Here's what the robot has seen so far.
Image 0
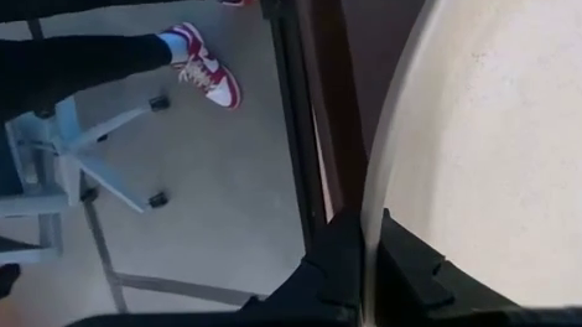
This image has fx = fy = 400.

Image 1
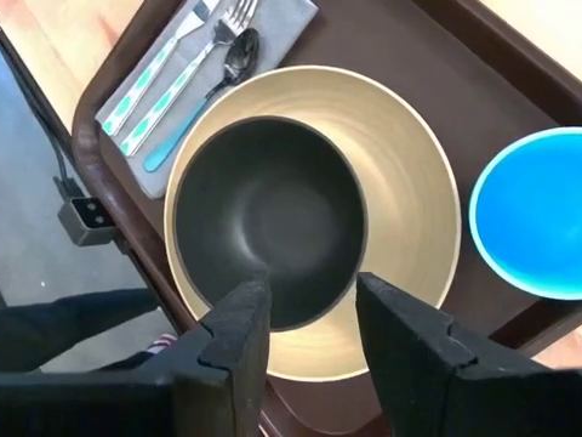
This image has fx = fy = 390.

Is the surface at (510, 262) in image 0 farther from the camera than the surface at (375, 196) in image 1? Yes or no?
no

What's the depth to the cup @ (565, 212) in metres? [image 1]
0.3 m

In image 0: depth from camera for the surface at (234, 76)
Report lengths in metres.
1.3 m

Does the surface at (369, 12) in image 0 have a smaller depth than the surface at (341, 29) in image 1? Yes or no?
yes

